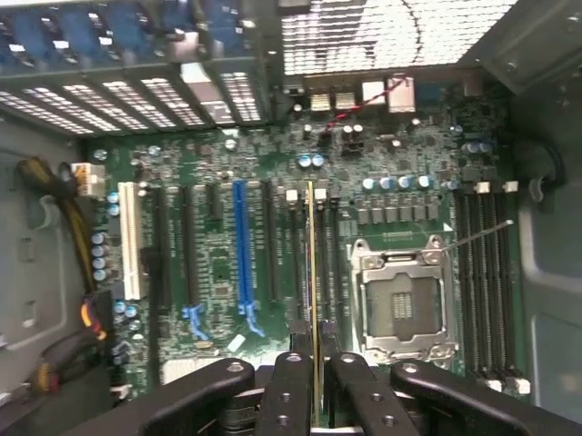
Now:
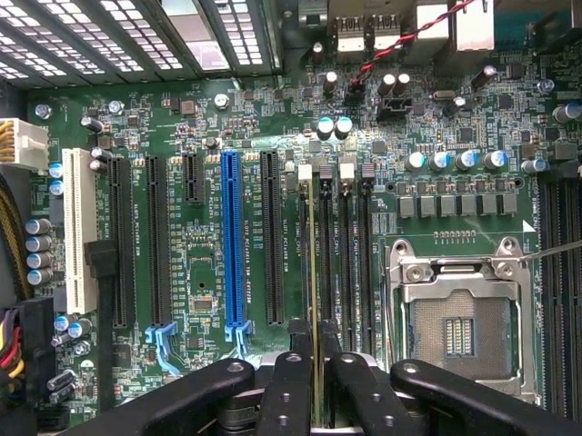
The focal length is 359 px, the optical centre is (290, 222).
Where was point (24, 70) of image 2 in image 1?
[88, 127]
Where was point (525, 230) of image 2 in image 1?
[445, 229]
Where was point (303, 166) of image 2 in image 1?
[290, 191]
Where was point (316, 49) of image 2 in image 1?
[296, 109]
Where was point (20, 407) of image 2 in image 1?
[98, 366]
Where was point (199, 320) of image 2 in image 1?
[219, 301]
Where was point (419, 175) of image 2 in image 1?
[372, 194]
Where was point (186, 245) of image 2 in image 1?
[208, 248]
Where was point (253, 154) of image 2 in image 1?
[254, 182]
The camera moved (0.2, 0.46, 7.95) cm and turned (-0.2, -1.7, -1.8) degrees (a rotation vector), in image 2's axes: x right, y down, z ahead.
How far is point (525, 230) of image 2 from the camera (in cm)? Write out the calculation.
In image 1: (445, 229)
Lens distortion: small
With the camera's turn undone = (445, 229) rotated by (0.2, 1.7, 1.8) degrees = (458, 233)
Disparity in x = 458 − 525 = -67 px
Pixels from centre = 458 − 290 = 168 px
Depth = (focal length × move right − pixels from centre × move ahead) ÷ disparity = (359 × 0.2 − 168 × 7.95) ÷ (-67) = (71.8 − 1335.6) ÷ (-67) = -1263.8 ÷ (-67) = 18.9 cm
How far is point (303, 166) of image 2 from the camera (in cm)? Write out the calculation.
In image 1: (290, 191)
Lens distortion: small
With the camera's turn undone = (290, 191) rotated by (0.2, 1.7, 1.8) degrees = (302, 190)
Disparity in y = 190 − 166 = 24 px
Pixels from centre = 190 − 222 = -32 px
Depth = (focal length × move down − pixels from centre × move ahead) ÷ disparity = (359 × 0.46 − (-32) × 7.95) ÷ 24 = (165.14 − (-254.4)) ÷ 24 = 419.54 ÷ 24 = 17.5 cm
